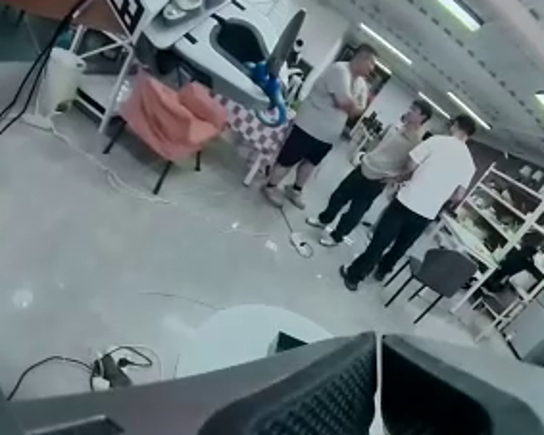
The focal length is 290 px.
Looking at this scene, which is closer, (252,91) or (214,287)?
(252,91)

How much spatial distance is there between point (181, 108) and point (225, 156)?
64.73 inches

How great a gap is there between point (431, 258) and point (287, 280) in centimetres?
138.9

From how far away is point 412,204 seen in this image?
2.666 meters

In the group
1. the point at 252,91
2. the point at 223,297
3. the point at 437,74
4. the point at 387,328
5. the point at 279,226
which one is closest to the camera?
the point at 252,91

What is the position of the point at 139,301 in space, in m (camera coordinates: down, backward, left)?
(0.522, -1.889, 0.847)

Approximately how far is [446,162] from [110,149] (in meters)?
3.287

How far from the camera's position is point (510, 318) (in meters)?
3.661

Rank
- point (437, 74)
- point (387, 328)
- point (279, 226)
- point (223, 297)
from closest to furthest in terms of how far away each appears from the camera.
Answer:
point (223, 297)
point (387, 328)
point (279, 226)
point (437, 74)

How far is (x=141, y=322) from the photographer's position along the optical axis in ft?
5.860

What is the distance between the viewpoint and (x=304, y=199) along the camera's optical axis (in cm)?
429.1

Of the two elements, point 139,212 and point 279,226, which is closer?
point 139,212

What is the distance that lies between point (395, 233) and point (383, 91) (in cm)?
428.6

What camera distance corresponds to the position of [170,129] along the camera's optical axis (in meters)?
2.545

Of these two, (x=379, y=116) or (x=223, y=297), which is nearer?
(x=223, y=297)

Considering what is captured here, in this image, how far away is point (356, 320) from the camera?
268.1cm

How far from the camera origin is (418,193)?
2612 mm

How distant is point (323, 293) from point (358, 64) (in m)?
2.278

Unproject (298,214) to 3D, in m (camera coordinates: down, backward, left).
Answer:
(-0.034, -3.837, -0.340)

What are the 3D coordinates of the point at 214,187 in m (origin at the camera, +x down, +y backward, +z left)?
(-0.321, -3.359, 0.643)

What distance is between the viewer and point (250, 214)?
3.308 meters

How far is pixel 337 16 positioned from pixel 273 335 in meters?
6.714

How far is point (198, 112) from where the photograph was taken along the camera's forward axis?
3.061 metres
